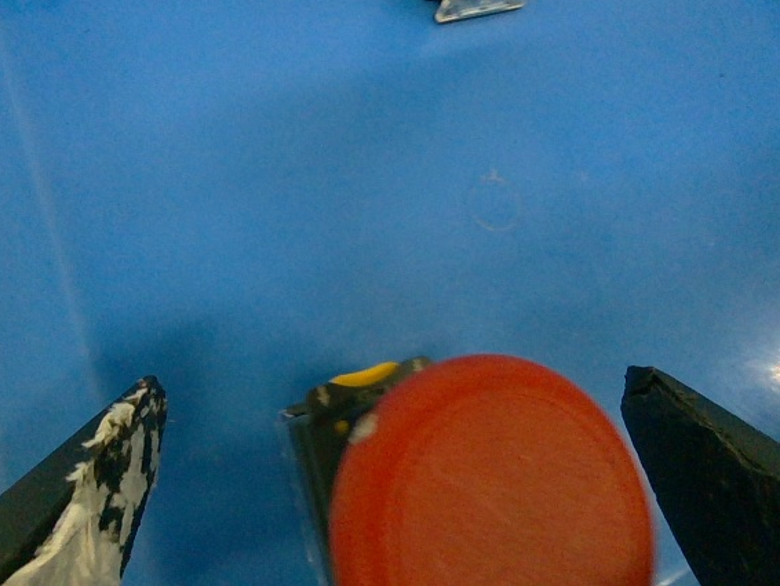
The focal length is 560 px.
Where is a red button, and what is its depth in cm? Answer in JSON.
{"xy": [491, 477], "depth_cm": 6.1}
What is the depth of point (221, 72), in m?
0.151
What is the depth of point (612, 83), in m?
0.180
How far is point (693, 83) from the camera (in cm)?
18.9
